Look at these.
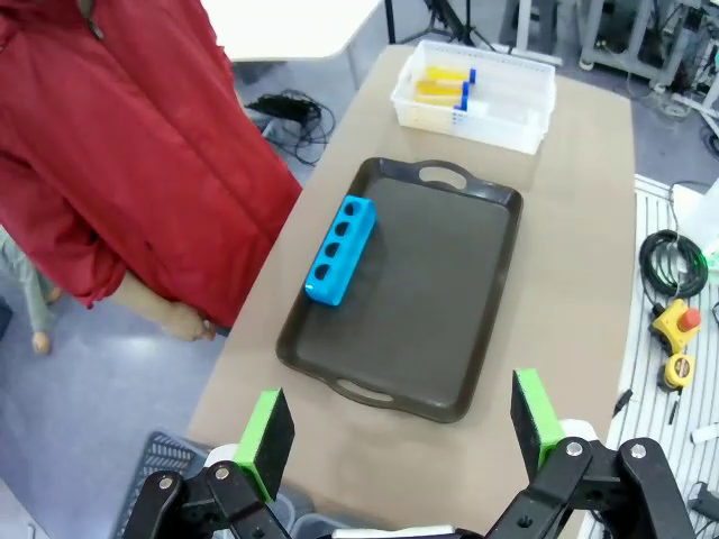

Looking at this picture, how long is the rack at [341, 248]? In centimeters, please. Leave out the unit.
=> 17.6
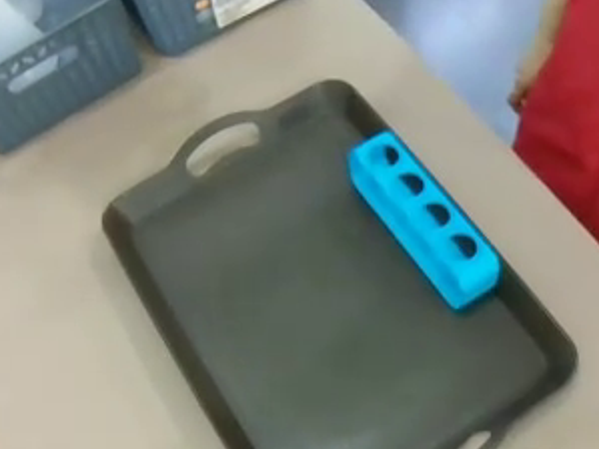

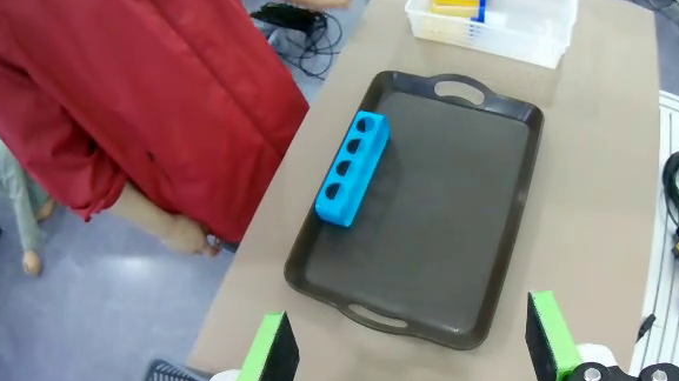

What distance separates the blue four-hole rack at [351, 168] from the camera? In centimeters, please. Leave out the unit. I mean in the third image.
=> 60.9
